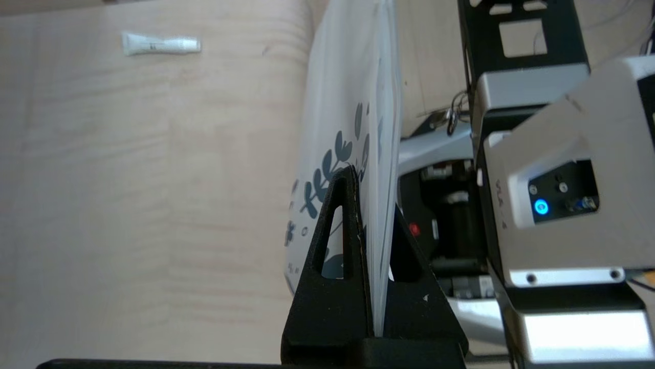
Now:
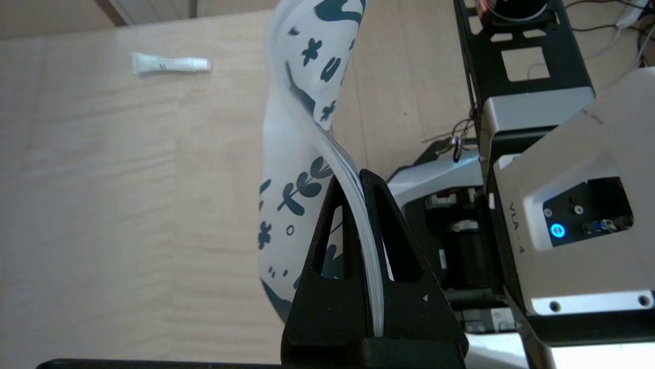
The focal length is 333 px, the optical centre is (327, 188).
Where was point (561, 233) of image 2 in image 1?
[544, 210]
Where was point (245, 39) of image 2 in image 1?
[234, 18]
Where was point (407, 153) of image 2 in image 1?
[405, 124]
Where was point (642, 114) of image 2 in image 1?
[616, 104]
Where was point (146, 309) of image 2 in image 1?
[145, 281]
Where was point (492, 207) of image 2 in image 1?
[480, 183]
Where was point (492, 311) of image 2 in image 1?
[480, 279]
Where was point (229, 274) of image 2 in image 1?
[221, 250]
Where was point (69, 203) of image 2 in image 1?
[69, 182]
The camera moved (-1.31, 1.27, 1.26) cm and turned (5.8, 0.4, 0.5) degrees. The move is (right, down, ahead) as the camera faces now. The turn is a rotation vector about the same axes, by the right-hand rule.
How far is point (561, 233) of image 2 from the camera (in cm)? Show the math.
Same point in image 1: (544, 210)
Lens distortion: small
Corrected for the turn = (544, 210) rotated by (-5.8, -0.4, -0.5) degrees = (544, 242)
Parallax in x = 544 - 561 = -17 px
Pixels from centre = 544 - 327 = 217 px
Depth = (focal length × move right - pixels from centre × move ahead) / parallax = (333 × (-1.31) - 217 × 1.26) / (-17) = (-436.23 - 273.42) / (-17) = -709.65 / (-17) = 41.7 cm
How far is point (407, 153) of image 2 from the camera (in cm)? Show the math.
Same point in image 1: (405, 124)
Lens distortion: small
Corrected for the turn = (405, 124) rotated by (-5.8, -0.4, -0.5) degrees = (401, 158)
Parallax in x = 401 - 407 = -6 px, too small to triangulate
Depth ≈ 108.4 cm
